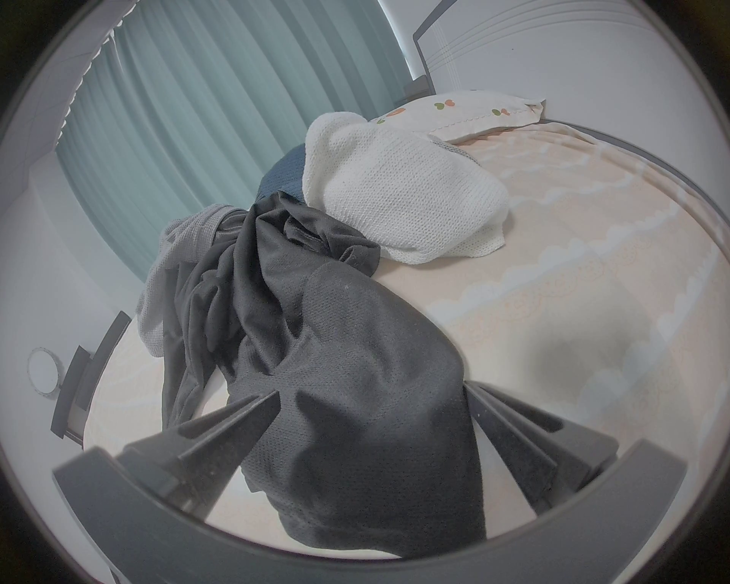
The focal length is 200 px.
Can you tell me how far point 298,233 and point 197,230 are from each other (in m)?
0.142

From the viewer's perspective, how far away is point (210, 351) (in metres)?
0.130

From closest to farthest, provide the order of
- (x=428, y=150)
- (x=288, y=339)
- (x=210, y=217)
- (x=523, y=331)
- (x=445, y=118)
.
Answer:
1. (x=523, y=331)
2. (x=428, y=150)
3. (x=288, y=339)
4. (x=210, y=217)
5. (x=445, y=118)

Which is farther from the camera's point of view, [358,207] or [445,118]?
[445,118]

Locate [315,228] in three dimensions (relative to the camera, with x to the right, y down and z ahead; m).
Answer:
(-0.035, -0.046, 0.137)

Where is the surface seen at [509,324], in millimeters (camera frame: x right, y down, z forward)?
(74, 16, 85)

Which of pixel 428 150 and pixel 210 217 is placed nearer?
pixel 428 150

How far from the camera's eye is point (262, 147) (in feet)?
3.281

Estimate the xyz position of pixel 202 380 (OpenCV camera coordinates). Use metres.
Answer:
(-0.133, 0.072, 0.124)

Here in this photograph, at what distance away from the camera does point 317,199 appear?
0.136 metres

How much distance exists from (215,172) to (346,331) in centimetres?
166.8

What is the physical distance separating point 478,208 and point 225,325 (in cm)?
19.7

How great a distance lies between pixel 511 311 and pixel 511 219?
0.296 ft

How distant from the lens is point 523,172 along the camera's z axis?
6.81 inches

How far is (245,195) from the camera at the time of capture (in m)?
1.215

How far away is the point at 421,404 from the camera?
74mm

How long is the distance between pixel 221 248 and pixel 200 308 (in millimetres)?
91

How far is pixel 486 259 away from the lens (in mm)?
117

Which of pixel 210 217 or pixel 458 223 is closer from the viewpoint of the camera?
pixel 458 223

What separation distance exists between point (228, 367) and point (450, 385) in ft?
0.521

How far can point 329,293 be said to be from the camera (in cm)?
10.8

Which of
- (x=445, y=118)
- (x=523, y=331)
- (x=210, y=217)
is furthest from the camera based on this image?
(x=445, y=118)

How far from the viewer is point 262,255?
0.135 m
